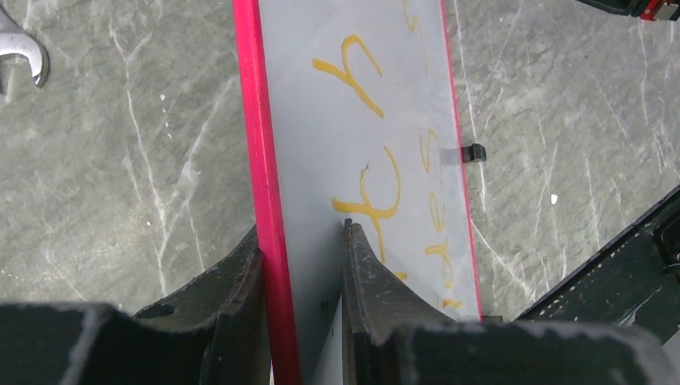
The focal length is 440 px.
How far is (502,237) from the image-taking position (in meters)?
0.413

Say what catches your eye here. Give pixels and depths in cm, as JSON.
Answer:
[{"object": "black clip", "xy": [473, 152], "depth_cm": 39.1}]

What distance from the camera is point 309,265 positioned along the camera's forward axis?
11.9cm

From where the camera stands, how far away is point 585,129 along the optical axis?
1.468ft

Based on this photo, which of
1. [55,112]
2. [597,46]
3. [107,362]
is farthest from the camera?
[597,46]

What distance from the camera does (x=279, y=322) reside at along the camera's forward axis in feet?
0.349

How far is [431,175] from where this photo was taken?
27.2cm

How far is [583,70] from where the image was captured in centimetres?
44.9

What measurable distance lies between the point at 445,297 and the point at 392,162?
110mm

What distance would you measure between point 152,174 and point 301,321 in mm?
252

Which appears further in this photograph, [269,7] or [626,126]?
[626,126]

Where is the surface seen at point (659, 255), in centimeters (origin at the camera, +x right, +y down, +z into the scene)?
(33.7, 6.6, 46.8)

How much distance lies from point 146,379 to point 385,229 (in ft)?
0.465

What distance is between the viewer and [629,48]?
470 millimetres

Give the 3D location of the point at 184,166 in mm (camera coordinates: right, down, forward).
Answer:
(-118, -20, 329)

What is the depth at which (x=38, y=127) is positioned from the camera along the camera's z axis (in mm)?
299

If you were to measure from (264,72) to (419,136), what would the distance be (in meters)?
0.158

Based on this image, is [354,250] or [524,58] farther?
[524,58]
